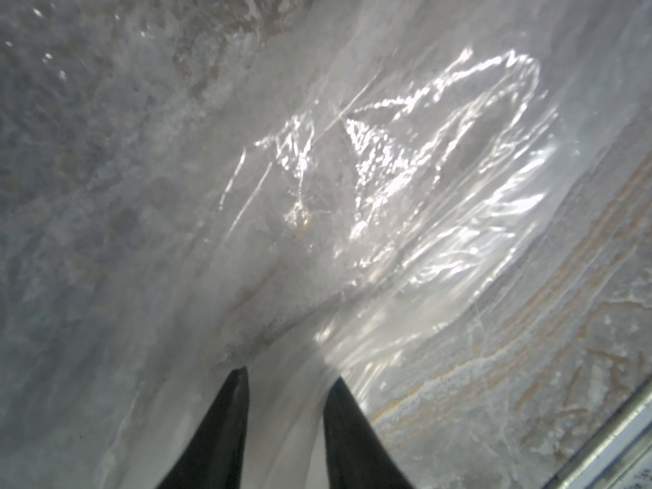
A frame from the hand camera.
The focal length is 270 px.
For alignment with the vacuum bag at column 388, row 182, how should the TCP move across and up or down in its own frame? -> right by 3.4 cm, up by 6.1 cm
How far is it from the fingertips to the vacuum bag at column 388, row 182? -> 7.5 cm
